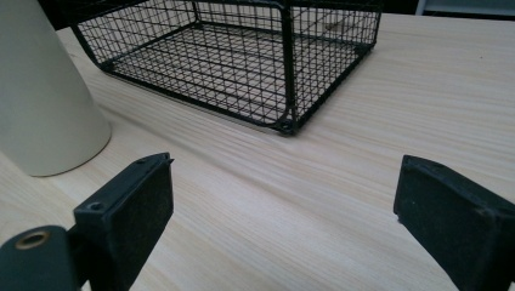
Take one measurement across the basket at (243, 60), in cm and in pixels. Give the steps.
Actual size ≈ 33.4 cm
Opposite edges: (100, 67), (354, 67)
Apparent size = 354 − 100 = 254 px
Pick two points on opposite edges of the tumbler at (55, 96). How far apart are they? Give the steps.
Actual size ≈ 11.0 cm
Opposite edges: (55, 32), (55, 173)
Apparent size = 173 − 32 = 141 px
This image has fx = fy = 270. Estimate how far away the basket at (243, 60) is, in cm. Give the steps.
Distance = focal length × actual size ÷ apparent size = 270 × 33.4 ÷ 254 = 35.5 cm
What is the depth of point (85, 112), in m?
0.217
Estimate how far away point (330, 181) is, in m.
0.185
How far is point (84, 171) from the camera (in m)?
0.218
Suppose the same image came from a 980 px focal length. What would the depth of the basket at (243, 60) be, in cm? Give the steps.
Distance = focal length × actual size ÷ apparent size = 980 × 33.4 ÷ 254 = 128.9 cm
